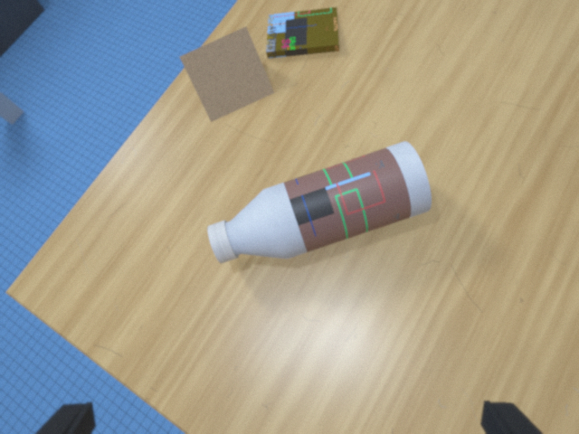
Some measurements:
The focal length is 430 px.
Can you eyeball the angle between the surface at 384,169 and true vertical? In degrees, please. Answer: 87°.
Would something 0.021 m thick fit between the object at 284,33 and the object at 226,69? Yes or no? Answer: No.
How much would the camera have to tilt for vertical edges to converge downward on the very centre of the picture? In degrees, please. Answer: 23°.
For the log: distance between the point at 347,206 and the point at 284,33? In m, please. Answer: 0.216 m.
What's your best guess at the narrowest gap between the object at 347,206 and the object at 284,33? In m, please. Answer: 0.132 m.
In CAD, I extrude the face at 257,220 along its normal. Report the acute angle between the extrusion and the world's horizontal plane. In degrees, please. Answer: 65°.
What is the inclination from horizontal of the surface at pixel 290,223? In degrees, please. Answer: 29°.
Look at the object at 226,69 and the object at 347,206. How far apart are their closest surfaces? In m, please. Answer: 0.108 m.
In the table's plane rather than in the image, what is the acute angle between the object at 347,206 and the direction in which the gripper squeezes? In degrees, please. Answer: 17°.
